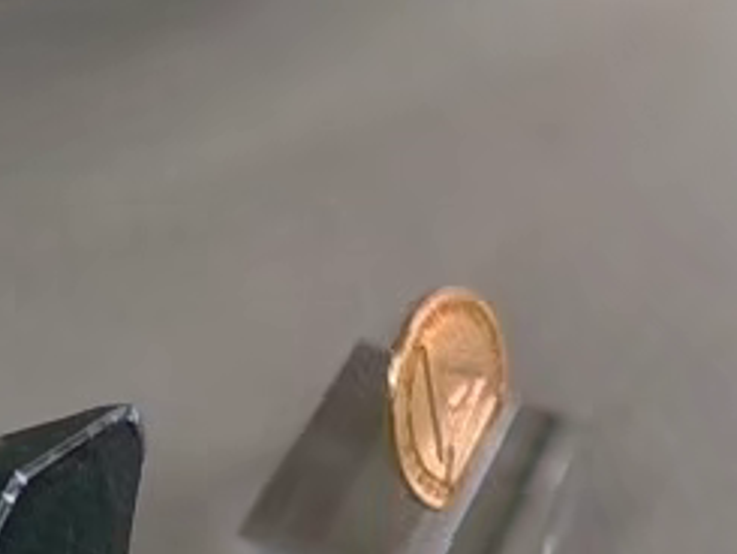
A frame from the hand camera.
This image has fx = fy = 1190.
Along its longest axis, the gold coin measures 2.3cm.
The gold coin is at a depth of 12.9cm.
